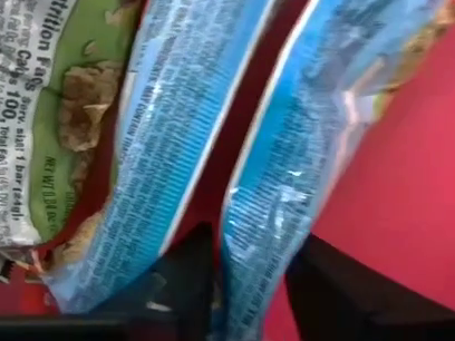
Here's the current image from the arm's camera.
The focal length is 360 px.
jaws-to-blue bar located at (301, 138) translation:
right: 0.8 centimeters; up: 3.6 centimeters; back: 2.3 centimeters
